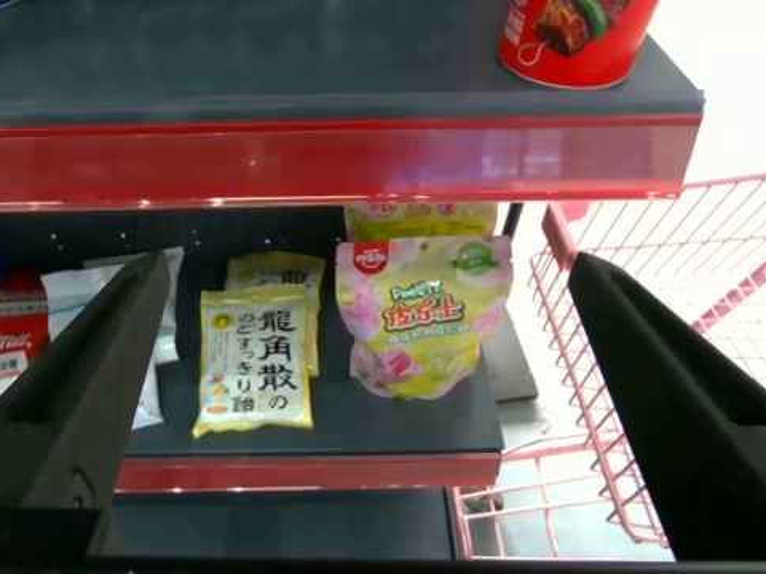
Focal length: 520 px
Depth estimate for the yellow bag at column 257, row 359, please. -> 25.1 inches
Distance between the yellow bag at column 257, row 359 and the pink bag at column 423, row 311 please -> 8.6 inches
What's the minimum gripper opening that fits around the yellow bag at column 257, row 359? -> 5.5 inches
